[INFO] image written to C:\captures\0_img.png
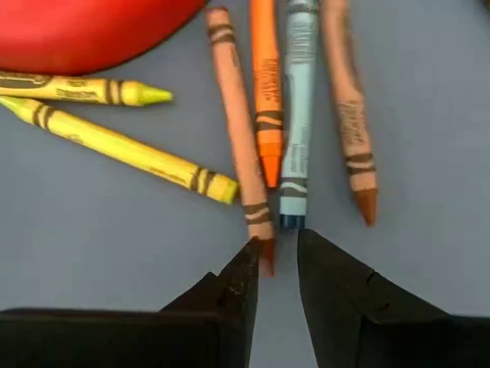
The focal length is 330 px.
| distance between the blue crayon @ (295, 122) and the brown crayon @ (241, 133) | 0.018 metres |
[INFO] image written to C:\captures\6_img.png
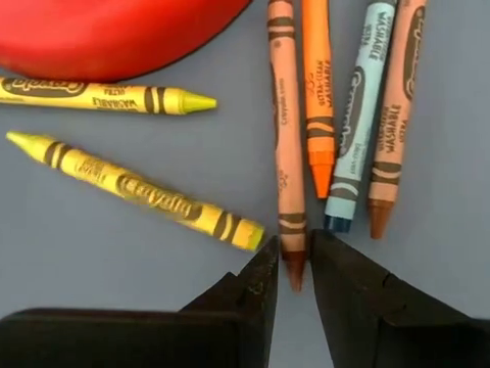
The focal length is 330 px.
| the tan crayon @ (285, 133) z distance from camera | 0.101 metres |
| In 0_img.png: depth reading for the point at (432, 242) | 0.109 metres |
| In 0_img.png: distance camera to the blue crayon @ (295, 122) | 0.108 metres |
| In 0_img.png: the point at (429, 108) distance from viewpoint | 0.111 metres |
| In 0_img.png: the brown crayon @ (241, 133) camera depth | 0.109 metres |
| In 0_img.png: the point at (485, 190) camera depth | 0.109 metres |
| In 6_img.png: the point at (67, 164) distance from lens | 0.108 metres |
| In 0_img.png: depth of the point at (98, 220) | 0.116 metres |
